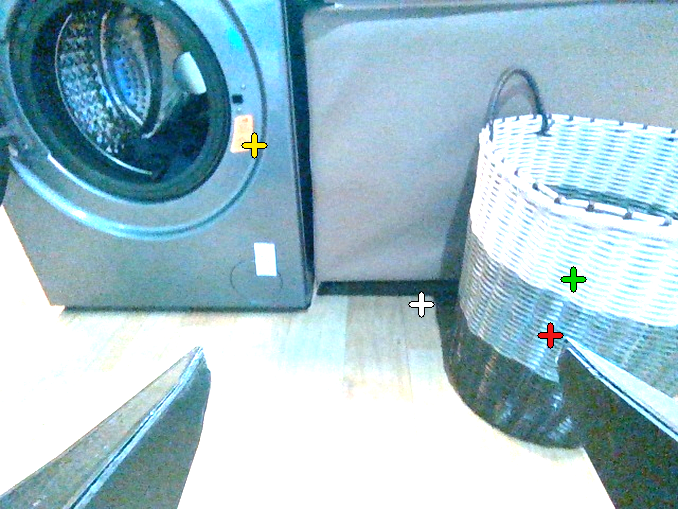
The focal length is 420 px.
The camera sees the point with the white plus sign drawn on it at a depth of 0.99 meters.
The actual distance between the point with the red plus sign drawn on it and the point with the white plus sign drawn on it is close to 0.43 meters.
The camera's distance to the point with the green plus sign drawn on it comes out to 0.51 meters.
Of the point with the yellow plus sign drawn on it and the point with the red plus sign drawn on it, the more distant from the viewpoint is the point with the yellow plus sign drawn on it.
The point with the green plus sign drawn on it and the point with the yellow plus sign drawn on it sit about 0.55 meters from each other.
